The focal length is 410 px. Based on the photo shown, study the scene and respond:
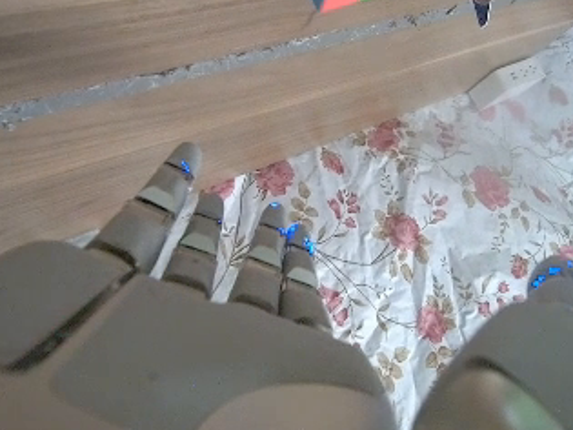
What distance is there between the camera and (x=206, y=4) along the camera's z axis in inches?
9.32

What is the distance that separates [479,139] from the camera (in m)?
0.759

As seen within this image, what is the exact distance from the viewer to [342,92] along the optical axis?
0.473m

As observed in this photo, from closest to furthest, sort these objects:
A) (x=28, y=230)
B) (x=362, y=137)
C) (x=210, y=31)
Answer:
(x=210, y=31) → (x=28, y=230) → (x=362, y=137)

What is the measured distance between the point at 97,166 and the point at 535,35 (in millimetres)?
698

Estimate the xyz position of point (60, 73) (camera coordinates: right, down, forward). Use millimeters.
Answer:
(-127, -74, 231)

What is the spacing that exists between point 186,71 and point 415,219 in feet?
1.449

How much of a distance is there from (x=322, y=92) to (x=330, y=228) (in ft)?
0.662

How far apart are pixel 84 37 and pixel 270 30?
4.97 inches

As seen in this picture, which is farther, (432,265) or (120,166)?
(432,265)

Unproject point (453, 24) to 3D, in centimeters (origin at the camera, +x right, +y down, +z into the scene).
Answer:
(18.7, -19.7, 45.0)

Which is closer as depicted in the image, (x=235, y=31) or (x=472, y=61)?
(x=235, y=31)

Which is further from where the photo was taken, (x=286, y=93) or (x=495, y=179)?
(x=495, y=179)

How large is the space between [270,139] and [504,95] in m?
0.541

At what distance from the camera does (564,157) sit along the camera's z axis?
0.827 meters

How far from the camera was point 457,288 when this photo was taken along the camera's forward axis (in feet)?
1.976

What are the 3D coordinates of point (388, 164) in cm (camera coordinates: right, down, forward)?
(16.5, -7.5, 65.2)

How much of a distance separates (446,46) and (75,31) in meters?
0.440

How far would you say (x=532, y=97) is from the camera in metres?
0.842

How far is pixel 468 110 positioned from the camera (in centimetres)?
78.8

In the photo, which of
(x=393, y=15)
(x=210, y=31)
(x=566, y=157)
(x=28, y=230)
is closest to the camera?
(x=210, y=31)

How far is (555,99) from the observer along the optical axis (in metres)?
0.836

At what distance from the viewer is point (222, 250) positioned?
538mm
